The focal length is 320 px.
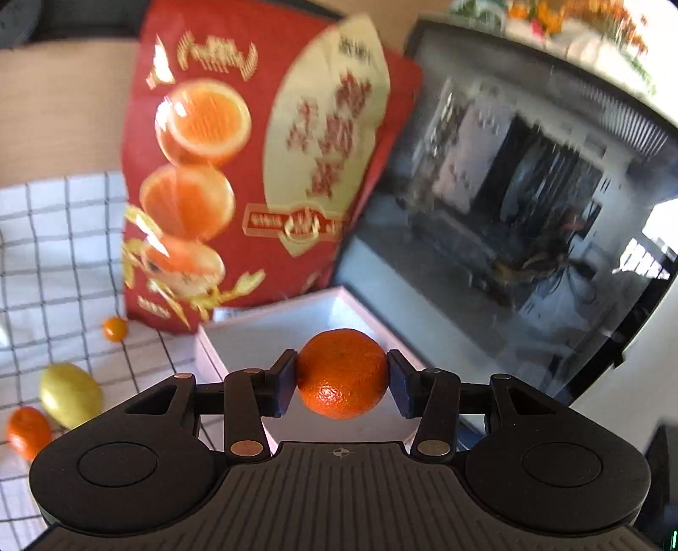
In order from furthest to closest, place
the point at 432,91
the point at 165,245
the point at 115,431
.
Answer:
1. the point at 432,91
2. the point at 165,245
3. the point at 115,431

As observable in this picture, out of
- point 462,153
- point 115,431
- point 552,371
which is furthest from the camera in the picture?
point 552,371

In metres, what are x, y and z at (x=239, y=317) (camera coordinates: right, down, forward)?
(-0.099, 0.037, 0.302)

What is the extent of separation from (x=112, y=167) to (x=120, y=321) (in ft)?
0.541

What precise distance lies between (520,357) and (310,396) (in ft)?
0.985

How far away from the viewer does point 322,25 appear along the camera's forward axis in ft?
0.698

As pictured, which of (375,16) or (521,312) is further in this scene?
(521,312)

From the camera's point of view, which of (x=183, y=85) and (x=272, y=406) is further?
(x=183, y=85)

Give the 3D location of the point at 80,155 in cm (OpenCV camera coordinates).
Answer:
(-25.5, -12.2, 21.7)

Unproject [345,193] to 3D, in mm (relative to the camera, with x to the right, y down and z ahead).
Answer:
(6, -88, 313)

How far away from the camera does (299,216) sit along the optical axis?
0.300 metres

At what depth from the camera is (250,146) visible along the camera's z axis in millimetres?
238

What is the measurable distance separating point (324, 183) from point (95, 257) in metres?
0.275

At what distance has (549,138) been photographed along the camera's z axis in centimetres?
32.0

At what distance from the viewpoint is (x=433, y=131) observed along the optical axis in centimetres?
41.2

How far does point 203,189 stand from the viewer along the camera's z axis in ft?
0.794

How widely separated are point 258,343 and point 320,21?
334 mm

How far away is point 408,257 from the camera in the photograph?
16.55 inches

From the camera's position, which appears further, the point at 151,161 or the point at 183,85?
the point at 151,161

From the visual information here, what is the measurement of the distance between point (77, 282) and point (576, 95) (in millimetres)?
638

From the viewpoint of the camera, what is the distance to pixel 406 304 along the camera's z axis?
0.370m

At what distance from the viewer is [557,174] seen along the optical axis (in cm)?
32.3

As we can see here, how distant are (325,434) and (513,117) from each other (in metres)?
0.371
